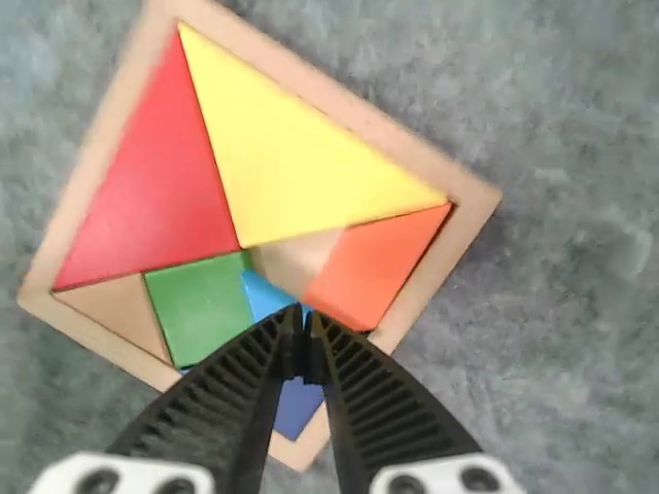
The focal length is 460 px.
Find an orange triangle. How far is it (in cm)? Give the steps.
Pixel: (368, 270)
Edge pixels: (343, 230), (409, 274)
Apparent size = √((409 − 343)² + (274 − 230)²) = 79 px
Real size ≈ 2.6 cm
Depth = focal length × real size ÷ apparent size = 460 × 2.6 ÷ 79 = 15.1 cm
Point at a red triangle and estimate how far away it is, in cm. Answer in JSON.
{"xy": [155, 197], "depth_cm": 14.9}
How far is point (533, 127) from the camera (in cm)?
14.6
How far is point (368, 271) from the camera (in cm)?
15.3
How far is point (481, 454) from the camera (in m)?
0.080
